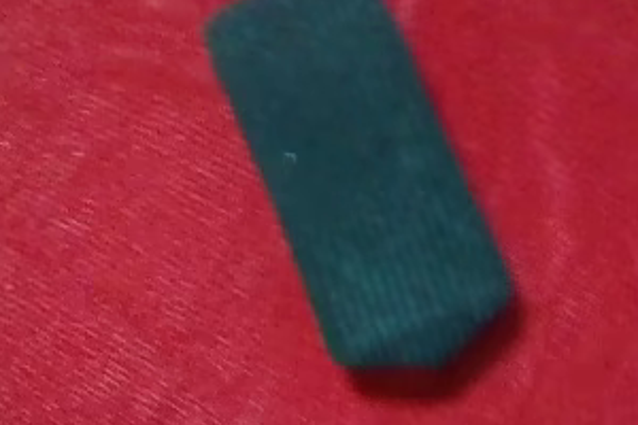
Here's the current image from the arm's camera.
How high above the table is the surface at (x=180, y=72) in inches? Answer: ~0.0 in
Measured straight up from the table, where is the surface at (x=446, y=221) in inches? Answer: ~1.1 in
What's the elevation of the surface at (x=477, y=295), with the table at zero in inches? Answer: ~1.0 in
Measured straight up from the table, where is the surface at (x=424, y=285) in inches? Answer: ~1.1 in
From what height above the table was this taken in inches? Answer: ~15.2 in
